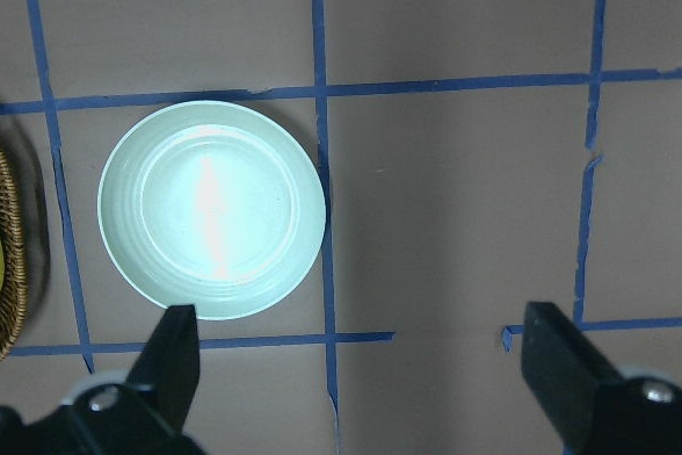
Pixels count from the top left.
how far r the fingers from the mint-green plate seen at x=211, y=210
34.9 cm
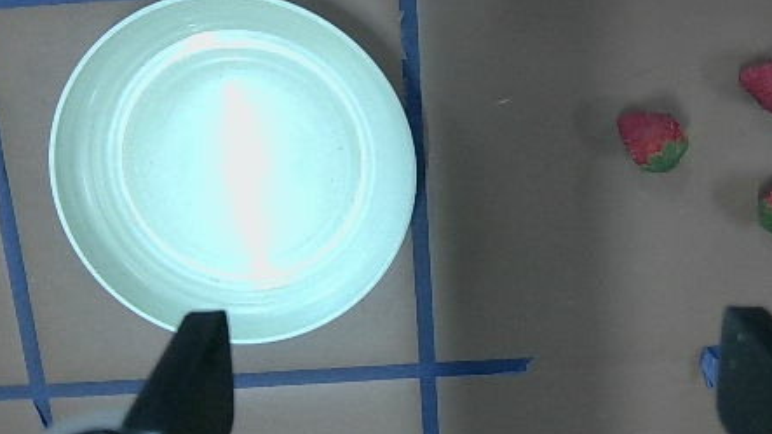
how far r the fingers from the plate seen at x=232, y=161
32.1 cm
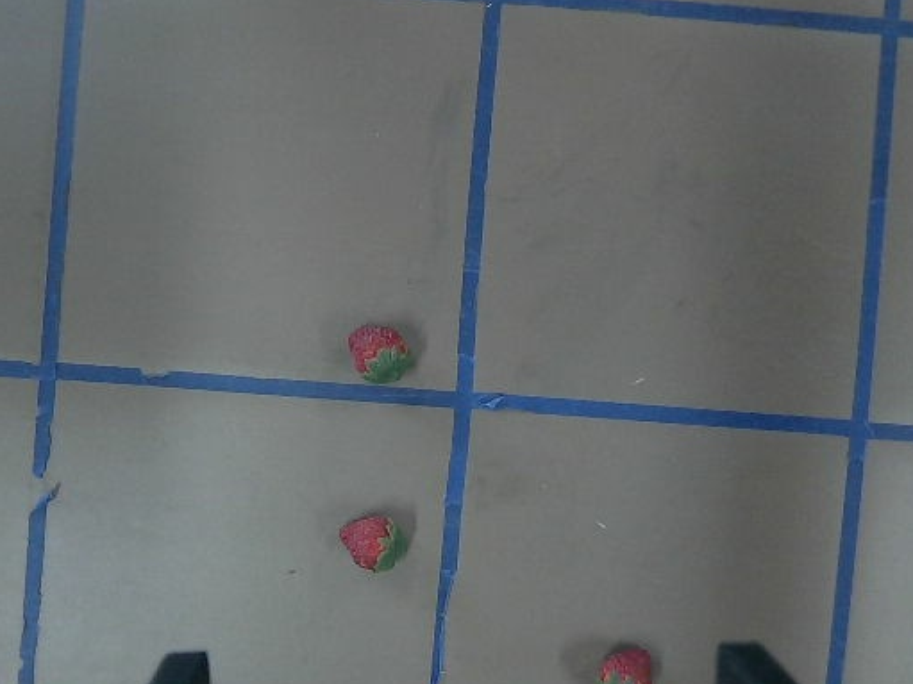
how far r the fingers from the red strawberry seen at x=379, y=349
30.6 cm
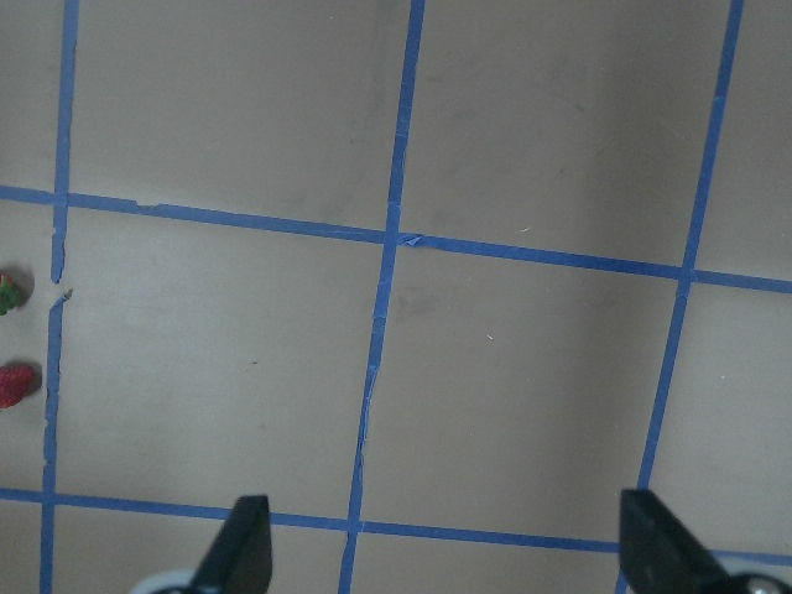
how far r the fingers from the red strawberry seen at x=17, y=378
39.6 cm
